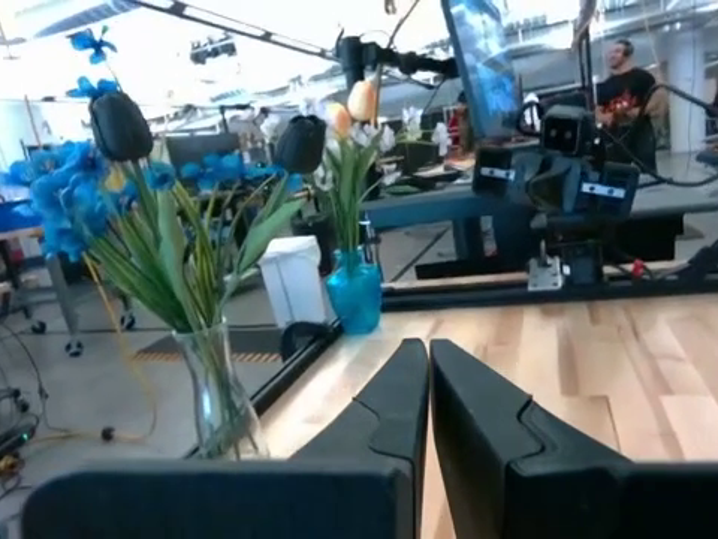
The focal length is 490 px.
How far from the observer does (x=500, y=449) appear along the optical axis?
2.36 inches

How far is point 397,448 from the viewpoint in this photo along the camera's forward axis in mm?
60

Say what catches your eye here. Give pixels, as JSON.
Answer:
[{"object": "glass vase", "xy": [219, 397]}]

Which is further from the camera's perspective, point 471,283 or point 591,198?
point 471,283

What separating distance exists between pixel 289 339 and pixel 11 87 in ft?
17.59

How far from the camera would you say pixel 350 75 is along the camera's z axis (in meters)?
1.20

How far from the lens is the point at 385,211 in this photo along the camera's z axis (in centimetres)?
115.8

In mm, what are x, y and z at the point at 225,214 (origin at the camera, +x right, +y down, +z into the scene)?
(-111, -45, 409)

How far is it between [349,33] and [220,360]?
99.4cm

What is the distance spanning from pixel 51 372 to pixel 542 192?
386.8 cm

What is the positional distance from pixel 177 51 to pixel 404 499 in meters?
5.65

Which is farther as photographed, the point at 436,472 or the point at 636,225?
the point at 636,225

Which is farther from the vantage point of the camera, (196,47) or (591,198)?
(196,47)

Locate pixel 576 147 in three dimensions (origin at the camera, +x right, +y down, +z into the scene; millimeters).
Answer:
(249, -139, 540)

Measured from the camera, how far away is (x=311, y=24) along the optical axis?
4655 millimetres

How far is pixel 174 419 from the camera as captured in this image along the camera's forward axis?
8.039 ft

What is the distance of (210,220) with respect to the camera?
0.41 m

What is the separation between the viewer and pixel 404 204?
1.14 m
